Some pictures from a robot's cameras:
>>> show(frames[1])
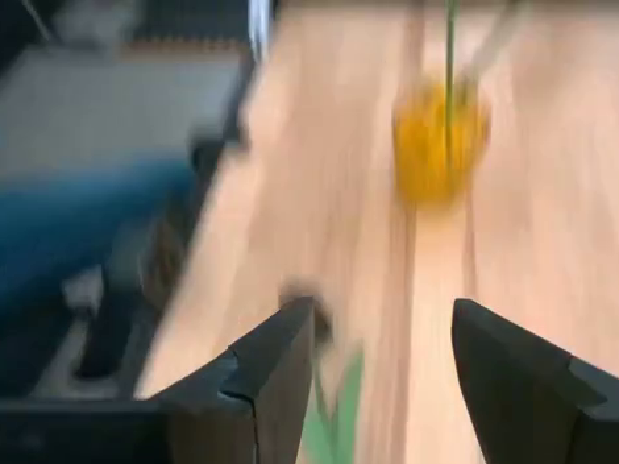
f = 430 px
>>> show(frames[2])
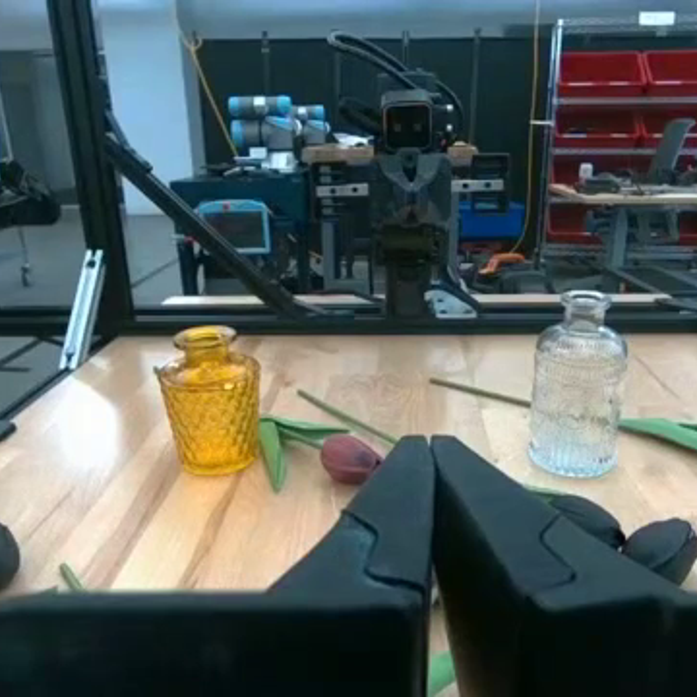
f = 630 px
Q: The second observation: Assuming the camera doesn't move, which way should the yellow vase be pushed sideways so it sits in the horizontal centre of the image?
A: Right.
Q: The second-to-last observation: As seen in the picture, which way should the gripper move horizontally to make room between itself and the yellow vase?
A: Left.
